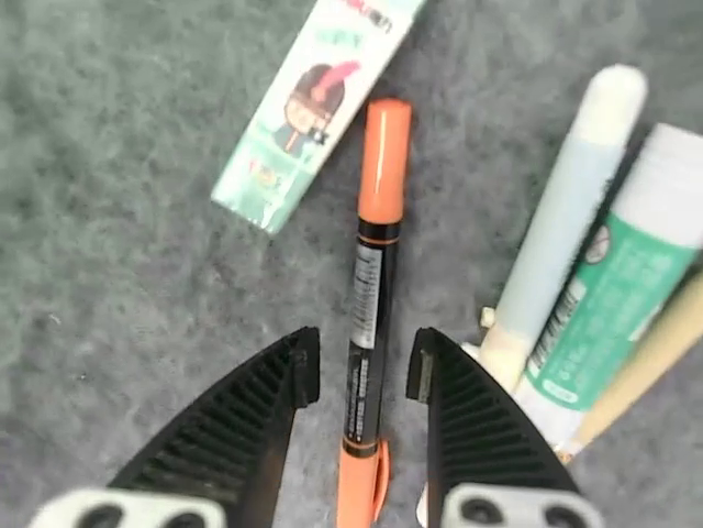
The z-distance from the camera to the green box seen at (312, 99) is 4.3 in.
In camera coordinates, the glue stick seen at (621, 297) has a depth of 4.9 in.
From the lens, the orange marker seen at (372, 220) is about 4.9 in away.
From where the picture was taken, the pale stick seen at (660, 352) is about 5.5 in away.
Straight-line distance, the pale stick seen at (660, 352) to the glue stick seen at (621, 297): 1.2 in.
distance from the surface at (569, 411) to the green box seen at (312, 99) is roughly 4.3 in
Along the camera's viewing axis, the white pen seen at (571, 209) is 4.7 in out.
